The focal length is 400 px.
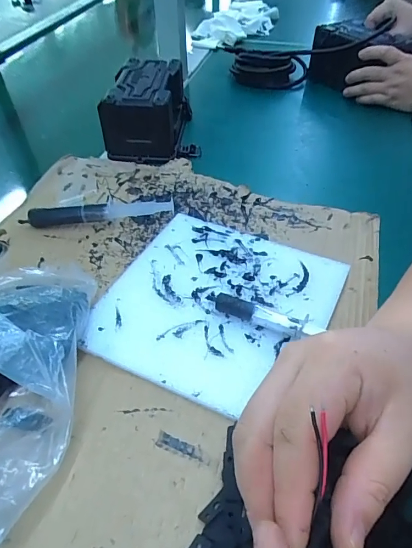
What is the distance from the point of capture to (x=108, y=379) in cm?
33.0

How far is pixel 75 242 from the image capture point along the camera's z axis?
0.449 metres

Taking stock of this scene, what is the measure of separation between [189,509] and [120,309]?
180 millimetres

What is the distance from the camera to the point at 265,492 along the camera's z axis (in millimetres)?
150

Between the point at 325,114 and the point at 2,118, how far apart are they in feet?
2.299

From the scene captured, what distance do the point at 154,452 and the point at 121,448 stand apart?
24 millimetres

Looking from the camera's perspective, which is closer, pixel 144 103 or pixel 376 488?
pixel 376 488

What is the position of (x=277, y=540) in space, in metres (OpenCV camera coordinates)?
(0.025, 0.093, 0.131)

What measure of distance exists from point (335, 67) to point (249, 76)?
0.476ft

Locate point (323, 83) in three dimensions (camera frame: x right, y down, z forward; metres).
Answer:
(0.206, -0.331, 0.713)

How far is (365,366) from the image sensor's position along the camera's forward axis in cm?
16.0

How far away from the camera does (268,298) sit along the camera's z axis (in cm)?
37.5

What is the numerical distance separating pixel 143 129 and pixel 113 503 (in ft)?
1.484

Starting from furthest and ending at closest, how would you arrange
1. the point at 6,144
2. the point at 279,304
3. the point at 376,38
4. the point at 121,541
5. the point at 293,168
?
the point at 6,144 → the point at 376,38 → the point at 293,168 → the point at 279,304 → the point at 121,541

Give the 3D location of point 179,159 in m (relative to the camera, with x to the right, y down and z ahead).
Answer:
(-0.036, -0.157, 0.563)

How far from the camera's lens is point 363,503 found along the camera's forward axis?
143 millimetres

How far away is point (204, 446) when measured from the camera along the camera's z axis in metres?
0.289

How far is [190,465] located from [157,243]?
23.1cm

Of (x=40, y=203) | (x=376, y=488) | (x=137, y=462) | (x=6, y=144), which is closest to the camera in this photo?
(x=376, y=488)

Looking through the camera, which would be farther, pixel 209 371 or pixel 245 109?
pixel 245 109

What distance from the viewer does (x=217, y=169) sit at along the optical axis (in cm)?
54.5

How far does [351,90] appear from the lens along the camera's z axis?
0.675 m

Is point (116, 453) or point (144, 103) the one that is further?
point (144, 103)
